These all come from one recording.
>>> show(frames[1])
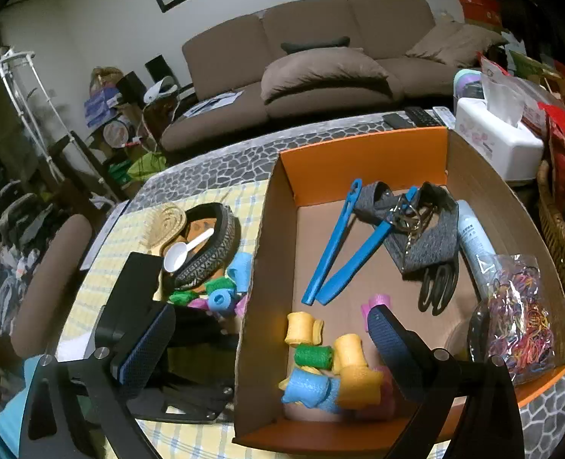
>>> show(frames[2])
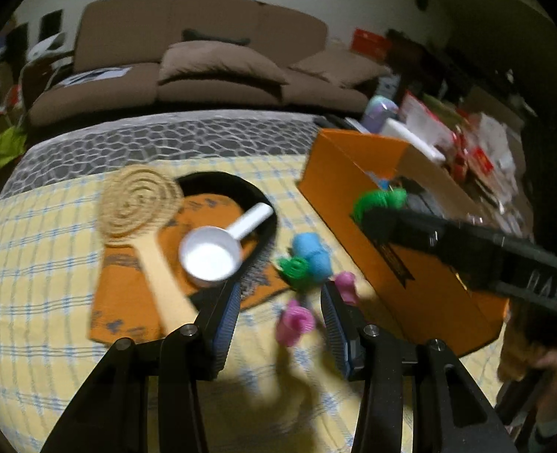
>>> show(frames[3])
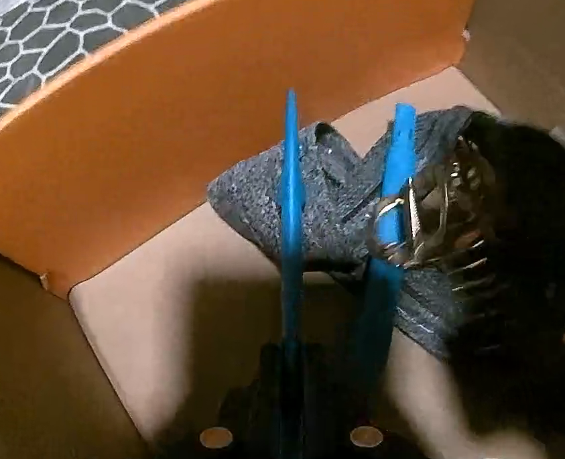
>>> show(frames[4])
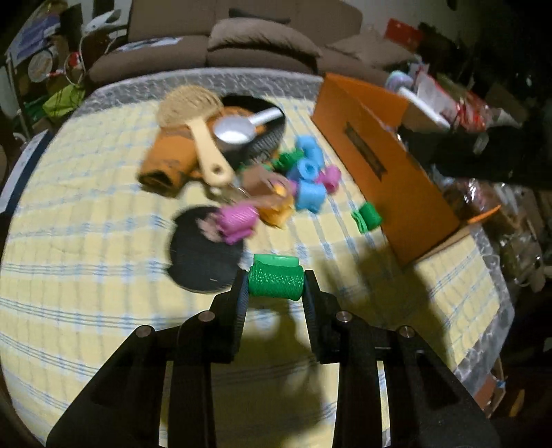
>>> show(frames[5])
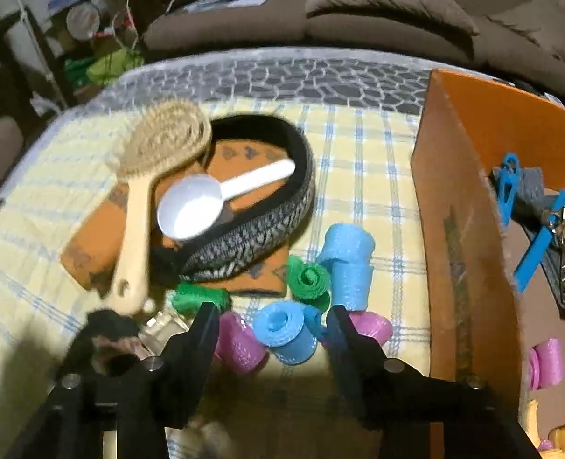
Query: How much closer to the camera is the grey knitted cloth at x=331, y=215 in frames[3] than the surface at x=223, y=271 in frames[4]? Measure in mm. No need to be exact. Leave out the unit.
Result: 26
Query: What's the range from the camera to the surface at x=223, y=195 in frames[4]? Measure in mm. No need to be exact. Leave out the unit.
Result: 195
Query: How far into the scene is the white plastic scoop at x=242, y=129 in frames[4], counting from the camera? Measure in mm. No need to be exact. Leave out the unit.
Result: 221
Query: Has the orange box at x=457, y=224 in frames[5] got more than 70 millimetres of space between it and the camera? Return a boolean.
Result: True
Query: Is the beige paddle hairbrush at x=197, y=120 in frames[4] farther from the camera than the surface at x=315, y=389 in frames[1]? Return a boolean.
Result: True
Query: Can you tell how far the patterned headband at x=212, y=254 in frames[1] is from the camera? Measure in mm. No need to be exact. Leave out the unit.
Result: 283
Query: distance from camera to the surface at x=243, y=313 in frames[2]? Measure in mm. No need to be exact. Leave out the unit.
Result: 179
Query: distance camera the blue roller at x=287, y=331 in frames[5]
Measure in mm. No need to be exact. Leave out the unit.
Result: 127
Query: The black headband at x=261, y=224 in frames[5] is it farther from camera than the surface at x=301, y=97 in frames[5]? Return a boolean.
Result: False
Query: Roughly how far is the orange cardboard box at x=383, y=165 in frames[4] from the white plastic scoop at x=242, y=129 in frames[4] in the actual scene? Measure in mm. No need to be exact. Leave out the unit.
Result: 164
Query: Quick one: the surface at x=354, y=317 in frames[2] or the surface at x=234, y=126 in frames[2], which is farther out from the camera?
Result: surface at x=234, y=126 in frames[2]
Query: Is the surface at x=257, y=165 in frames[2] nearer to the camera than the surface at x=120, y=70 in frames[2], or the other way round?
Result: surface at x=257, y=165 in frames[2]
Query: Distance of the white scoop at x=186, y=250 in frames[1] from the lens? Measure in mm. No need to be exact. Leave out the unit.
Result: 291
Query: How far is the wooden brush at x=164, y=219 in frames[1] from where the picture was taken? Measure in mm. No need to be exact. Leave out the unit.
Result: 355
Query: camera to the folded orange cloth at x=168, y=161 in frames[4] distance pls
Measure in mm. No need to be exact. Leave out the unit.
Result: 177
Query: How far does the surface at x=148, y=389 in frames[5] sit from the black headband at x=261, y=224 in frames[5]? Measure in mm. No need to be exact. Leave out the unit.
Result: 109
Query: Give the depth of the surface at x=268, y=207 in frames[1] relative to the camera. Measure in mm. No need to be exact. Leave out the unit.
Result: 228
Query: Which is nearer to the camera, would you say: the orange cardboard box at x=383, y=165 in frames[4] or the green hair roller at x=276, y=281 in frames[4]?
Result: green hair roller
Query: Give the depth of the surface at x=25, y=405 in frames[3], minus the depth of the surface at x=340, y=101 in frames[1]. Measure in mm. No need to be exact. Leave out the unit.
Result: -738
